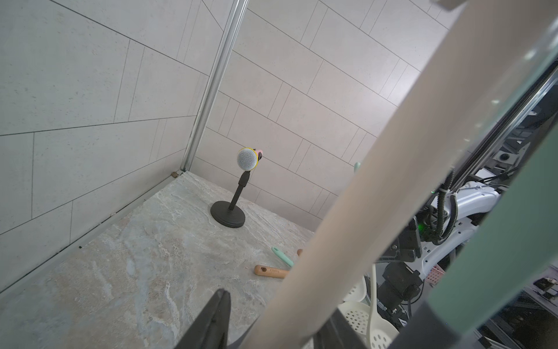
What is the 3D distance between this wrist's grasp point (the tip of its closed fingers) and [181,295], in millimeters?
323

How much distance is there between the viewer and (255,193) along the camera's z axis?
807 mm

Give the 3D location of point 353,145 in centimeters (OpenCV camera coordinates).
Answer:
(32.0, -13.6, 76.1)

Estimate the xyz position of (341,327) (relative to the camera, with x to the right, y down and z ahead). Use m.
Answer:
(0.023, 0.045, 0.065)

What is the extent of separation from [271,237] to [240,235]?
112mm

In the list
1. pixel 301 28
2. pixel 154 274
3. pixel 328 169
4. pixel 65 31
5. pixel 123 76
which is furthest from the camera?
pixel 328 169

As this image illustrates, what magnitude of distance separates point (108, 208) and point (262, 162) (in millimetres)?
497

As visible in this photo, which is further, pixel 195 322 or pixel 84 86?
pixel 84 86

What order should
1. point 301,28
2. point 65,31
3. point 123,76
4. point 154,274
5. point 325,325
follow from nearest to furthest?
point 325,325
point 65,31
point 123,76
point 154,274
point 301,28

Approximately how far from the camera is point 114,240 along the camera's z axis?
368 millimetres

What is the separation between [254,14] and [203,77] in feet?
0.837

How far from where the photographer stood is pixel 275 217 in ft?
2.388

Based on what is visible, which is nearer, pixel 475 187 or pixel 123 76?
pixel 123 76

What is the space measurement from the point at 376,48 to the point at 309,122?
0.996ft

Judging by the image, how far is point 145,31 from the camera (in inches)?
12.34

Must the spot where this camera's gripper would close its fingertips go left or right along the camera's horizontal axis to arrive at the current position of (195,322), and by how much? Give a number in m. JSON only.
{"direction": "left", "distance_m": 0.027}

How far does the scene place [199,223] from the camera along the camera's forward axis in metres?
0.514

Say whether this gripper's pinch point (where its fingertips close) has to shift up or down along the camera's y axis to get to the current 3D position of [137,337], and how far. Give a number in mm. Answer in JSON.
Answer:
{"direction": "down", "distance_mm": 148}

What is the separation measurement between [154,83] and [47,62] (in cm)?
19.3

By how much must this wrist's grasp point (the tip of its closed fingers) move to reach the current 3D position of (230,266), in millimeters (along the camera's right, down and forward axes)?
(-94, 127, 350)

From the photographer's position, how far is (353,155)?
0.772 meters

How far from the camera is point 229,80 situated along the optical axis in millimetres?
683

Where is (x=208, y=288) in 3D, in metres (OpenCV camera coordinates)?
(-0.121, 0.191, 0.377)

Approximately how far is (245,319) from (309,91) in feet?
2.171

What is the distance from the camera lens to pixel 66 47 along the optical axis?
0.218 meters

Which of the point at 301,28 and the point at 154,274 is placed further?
the point at 301,28

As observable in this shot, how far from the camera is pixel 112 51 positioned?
10.75 inches
